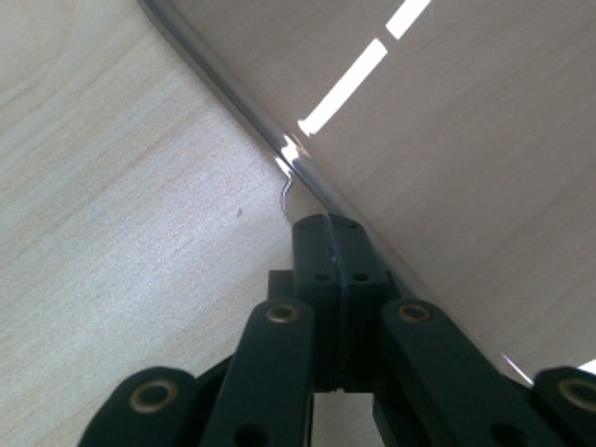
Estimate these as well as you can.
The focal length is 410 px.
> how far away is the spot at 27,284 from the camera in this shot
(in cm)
11.1 cm
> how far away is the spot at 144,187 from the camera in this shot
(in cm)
11.5 cm
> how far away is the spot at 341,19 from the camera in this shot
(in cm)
12.3 cm
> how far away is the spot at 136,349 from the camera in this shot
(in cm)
11.0 cm
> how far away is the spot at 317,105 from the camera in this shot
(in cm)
12.0 cm
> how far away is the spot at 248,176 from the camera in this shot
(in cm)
11.7 cm
